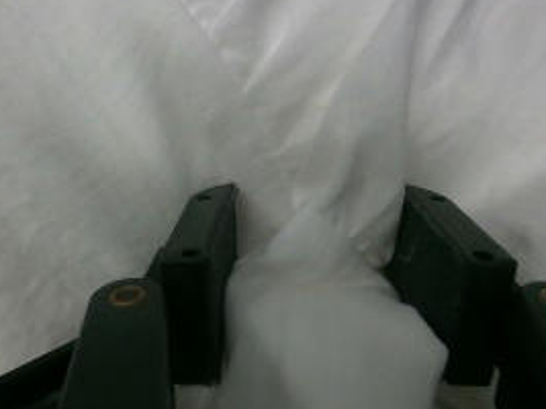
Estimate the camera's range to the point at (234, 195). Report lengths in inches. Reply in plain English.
The point at (234, 195) has a depth from the camera of 4.9in.

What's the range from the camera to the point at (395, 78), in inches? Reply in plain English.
From the lens, the point at (395, 78) is about 4.7in away.

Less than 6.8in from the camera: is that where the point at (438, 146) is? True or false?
True.

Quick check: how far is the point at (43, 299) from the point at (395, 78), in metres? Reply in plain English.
The point at (43, 299) and the point at (395, 78) sit about 0.128m from each other.

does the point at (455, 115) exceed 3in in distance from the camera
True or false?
True.

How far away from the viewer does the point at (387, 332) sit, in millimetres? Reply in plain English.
Relative to the camera, the point at (387, 332) sits at a depth of 88mm.

